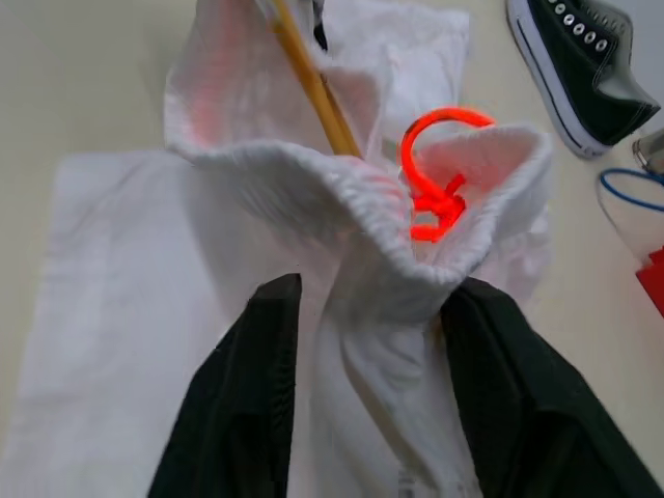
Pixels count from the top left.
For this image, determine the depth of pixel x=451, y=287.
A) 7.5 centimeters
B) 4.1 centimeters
A
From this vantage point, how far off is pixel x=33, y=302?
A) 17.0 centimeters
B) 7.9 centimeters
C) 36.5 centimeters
A
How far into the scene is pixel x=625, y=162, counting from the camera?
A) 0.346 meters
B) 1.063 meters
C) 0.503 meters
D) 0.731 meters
C
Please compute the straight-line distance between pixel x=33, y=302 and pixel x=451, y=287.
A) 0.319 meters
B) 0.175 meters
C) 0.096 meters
B
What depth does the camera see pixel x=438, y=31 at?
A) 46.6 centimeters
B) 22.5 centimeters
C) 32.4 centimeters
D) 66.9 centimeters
C
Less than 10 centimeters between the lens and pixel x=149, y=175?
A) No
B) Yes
A
